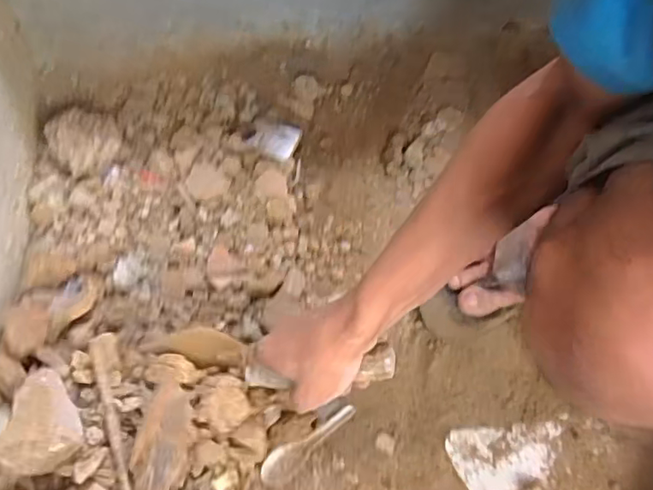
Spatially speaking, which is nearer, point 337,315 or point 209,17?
point 337,315

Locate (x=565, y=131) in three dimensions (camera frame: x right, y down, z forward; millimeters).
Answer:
(171, -81, 394)

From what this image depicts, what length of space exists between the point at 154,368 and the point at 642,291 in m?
0.451

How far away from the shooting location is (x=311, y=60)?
2.412ft

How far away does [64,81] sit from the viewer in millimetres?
717

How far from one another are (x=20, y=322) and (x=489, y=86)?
617 mm

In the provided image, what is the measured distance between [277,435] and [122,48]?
1.640ft

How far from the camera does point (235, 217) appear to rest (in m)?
0.660

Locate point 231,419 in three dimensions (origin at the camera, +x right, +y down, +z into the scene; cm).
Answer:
(-8.8, 16.2, 53.4)

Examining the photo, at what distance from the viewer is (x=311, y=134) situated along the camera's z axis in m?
0.721

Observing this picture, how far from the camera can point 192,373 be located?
55.1 centimetres

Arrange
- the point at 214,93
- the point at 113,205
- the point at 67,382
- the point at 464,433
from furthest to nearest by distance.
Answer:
the point at 214,93
the point at 113,205
the point at 464,433
the point at 67,382

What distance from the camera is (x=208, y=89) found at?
72.3 centimetres

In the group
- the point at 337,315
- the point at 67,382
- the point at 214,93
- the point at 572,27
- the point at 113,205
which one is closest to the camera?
the point at 572,27

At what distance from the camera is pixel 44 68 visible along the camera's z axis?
699 millimetres

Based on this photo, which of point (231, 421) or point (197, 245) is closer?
point (231, 421)

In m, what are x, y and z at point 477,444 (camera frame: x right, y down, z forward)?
(0.162, 0.211, 0.595)

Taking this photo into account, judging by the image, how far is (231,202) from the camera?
0.663m

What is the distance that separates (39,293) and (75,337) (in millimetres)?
81

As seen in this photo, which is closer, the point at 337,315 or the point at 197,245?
the point at 337,315

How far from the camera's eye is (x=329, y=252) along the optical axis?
0.683 metres

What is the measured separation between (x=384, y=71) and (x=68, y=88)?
15.91 inches
